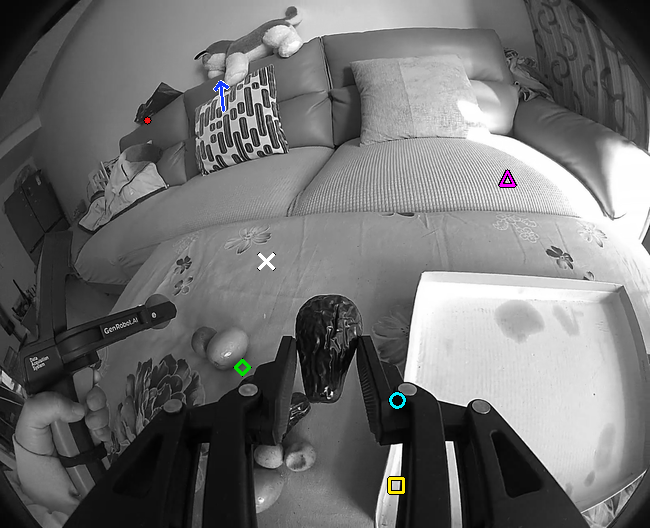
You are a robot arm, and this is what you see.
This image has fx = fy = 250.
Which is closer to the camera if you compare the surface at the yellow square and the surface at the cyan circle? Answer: Pretty sure it's the surface at the cyan circle.
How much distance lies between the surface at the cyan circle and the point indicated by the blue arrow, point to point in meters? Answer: My estimate is 1.346m.
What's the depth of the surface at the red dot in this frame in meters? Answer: The surface at the red dot sits about 1.057m away.
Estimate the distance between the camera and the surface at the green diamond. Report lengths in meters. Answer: It's 0.244m away.
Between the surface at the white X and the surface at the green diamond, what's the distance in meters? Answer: 0.169m or so.
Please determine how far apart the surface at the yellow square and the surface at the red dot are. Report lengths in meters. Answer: Just about 1.908m.
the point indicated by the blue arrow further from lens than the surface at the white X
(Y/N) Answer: Y.
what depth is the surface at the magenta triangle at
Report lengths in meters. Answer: Somewhere near 0.369m.
